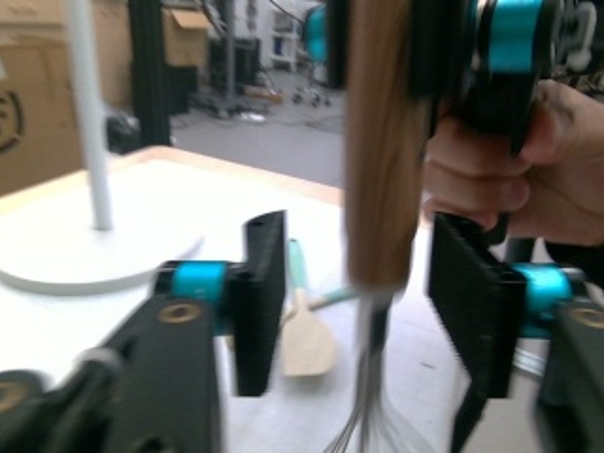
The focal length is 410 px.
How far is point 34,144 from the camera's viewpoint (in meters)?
1.675

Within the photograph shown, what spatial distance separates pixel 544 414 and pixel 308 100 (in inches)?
166.43

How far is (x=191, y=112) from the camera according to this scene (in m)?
3.502

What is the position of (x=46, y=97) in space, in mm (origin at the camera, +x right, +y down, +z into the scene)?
(-1031, -523, 1686)

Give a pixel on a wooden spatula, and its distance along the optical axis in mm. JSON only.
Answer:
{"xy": [304, 340], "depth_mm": 321}

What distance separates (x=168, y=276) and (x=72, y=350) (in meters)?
0.278

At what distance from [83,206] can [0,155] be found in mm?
1387

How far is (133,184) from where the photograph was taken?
58.0cm

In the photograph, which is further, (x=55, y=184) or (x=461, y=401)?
(x=55, y=184)

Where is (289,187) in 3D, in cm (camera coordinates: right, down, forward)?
(-1.7, -5.8, 61.5)

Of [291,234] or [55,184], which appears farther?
[55,184]

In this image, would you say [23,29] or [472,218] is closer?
[472,218]

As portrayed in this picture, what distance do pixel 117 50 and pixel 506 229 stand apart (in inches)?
134.95

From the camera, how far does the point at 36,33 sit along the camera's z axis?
256.5cm

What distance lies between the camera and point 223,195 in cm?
57.2

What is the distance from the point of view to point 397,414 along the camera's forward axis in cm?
27.8

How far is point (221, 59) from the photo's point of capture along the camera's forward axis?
3.415 m

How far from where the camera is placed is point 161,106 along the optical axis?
1.418 meters
